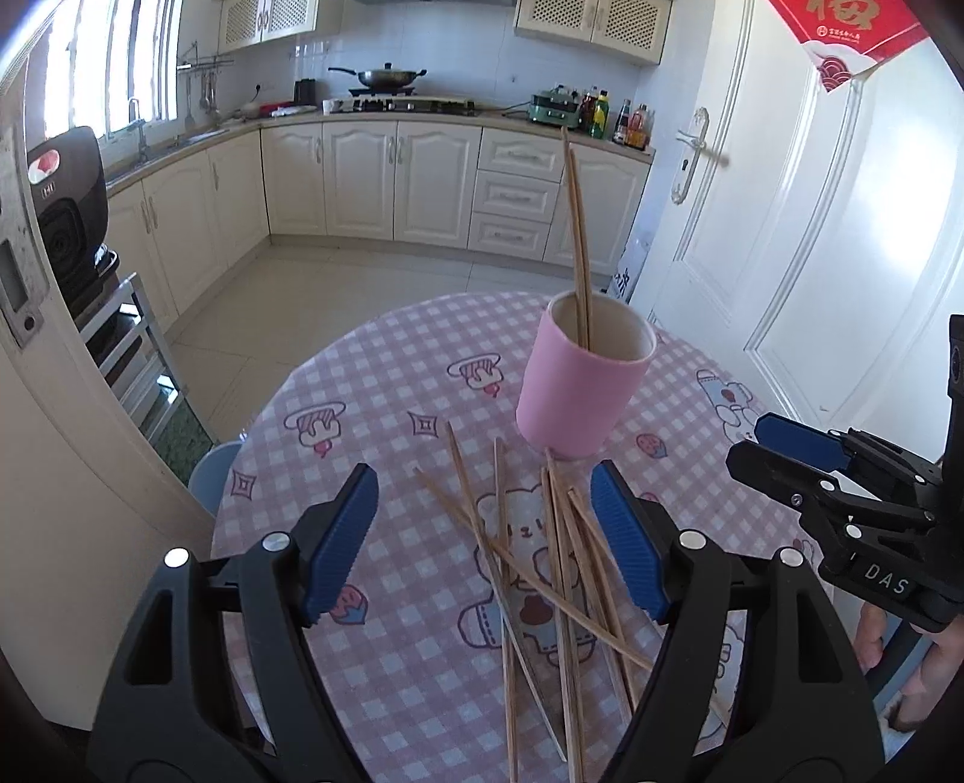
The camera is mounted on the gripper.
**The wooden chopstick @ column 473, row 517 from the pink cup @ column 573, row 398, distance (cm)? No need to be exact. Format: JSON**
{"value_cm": 10}

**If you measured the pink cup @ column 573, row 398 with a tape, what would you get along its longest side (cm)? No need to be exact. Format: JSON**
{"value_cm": 13}

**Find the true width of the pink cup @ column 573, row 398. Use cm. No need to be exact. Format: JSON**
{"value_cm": 8}

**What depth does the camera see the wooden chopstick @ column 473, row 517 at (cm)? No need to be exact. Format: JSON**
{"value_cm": 24}

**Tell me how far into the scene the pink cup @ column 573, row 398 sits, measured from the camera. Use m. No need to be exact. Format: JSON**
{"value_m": 0.24}

